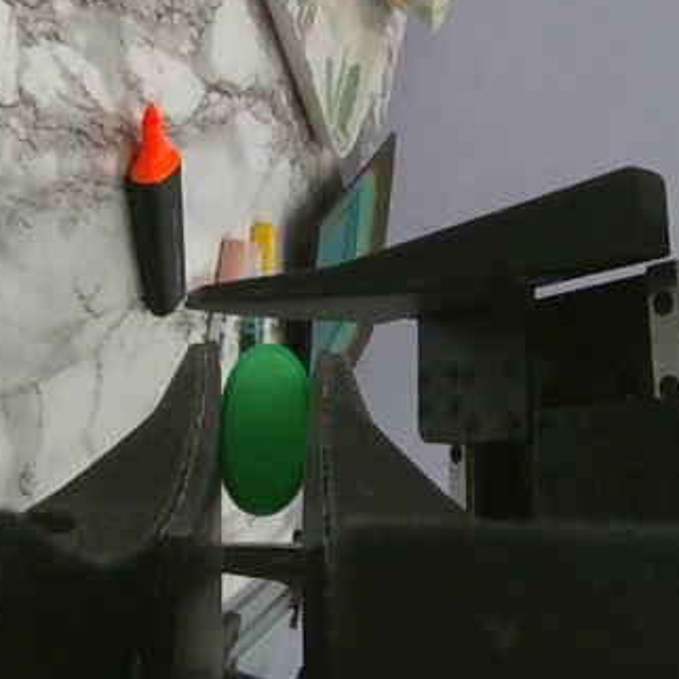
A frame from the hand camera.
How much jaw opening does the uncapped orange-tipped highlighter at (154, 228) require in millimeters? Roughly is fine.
~22 mm
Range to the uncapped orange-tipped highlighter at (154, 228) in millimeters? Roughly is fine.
~342 mm
